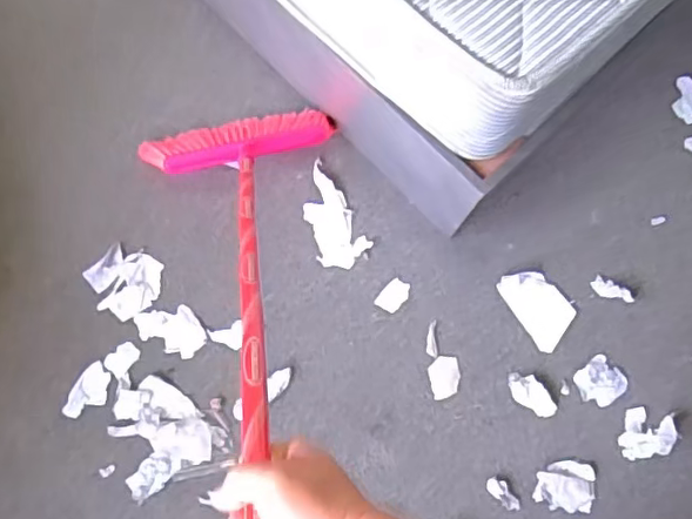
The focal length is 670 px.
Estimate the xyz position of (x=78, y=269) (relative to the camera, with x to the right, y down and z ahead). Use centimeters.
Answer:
(-46.0, 1.7, 112.1)

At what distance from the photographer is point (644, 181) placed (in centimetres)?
122.1

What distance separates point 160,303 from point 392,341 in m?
0.403

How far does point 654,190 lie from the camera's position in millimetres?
1215

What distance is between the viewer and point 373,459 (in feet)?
3.610

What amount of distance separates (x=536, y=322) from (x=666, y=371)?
22.5 centimetres

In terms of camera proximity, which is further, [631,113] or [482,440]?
[631,113]

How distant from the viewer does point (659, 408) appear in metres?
1.122

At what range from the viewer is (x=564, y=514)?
3.527ft

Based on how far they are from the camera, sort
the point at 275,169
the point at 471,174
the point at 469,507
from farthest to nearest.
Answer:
1. the point at 275,169
2. the point at 469,507
3. the point at 471,174

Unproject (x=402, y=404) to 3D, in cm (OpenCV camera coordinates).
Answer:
(9.3, 24.1, 111.1)

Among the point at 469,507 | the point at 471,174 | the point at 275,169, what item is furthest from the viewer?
the point at 275,169

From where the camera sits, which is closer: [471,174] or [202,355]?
[471,174]

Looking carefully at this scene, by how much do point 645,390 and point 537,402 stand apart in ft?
0.599

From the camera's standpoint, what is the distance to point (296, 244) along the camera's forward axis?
1164mm

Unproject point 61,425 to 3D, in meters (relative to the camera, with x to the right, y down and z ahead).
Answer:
(-0.468, 0.274, 1.072)

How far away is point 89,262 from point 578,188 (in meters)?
0.865

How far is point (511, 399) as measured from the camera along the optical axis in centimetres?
110.9

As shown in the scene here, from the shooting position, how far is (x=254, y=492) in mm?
422

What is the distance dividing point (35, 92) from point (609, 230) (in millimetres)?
1074

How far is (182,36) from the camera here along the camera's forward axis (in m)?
1.281

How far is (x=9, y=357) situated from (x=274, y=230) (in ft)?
1.631
